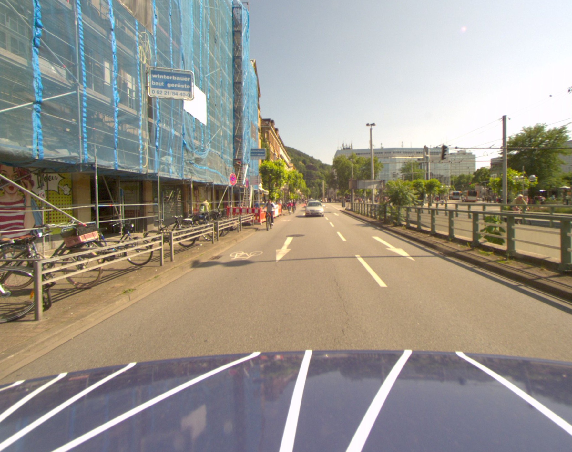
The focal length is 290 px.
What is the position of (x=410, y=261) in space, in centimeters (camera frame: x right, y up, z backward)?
(358, -102, -819)

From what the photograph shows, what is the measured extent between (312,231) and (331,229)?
1.52 meters

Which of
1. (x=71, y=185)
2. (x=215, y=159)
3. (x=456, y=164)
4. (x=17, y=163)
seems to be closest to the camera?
(x=17, y=163)

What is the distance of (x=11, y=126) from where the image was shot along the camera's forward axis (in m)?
6.50

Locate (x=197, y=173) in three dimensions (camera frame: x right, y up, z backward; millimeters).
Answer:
(-4634, 2804, -15946)

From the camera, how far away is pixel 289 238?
1335cm

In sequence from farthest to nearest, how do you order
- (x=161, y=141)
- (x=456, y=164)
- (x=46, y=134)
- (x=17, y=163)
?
(x=456, y=164)
(x=161, y=141)
(x=46, y=134)
(x=17, y=163)

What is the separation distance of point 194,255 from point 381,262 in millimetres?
5598

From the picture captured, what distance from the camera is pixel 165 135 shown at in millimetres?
13157

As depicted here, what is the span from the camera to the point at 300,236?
13.7 m

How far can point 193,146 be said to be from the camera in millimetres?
15281

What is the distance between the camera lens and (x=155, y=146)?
1424 centimetres

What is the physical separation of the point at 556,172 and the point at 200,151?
65729 millimetres

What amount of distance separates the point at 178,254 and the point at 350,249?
18.3 feet

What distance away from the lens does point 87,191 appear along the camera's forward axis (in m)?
11.2

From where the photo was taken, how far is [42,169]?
7.46 metres

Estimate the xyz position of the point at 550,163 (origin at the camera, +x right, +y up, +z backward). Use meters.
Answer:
(49.20, 11.41, -49.83)

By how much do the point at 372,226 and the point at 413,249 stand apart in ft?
28.9

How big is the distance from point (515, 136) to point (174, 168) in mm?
66876

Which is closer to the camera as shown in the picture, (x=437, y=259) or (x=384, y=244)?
(x=437, y=259)

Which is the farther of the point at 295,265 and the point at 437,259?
the point at 437,259

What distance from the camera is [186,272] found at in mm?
7441

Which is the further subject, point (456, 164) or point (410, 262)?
point (456, 164)
